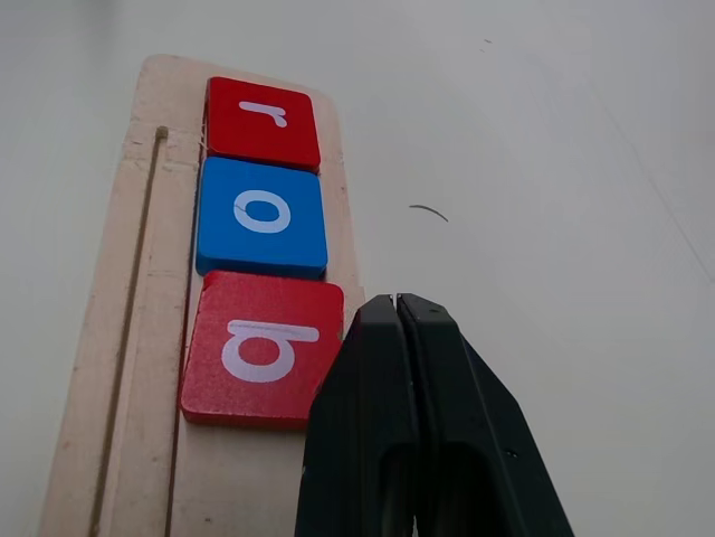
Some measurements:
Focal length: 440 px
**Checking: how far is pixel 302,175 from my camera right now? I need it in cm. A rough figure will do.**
12 cm

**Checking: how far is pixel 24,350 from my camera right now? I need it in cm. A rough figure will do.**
9 cm

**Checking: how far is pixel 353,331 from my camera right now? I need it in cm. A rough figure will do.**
9 cm

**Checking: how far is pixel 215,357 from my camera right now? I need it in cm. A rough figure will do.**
9 cm

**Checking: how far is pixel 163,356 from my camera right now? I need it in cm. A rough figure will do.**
9 cm

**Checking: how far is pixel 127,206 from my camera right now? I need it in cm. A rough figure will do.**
10 cm

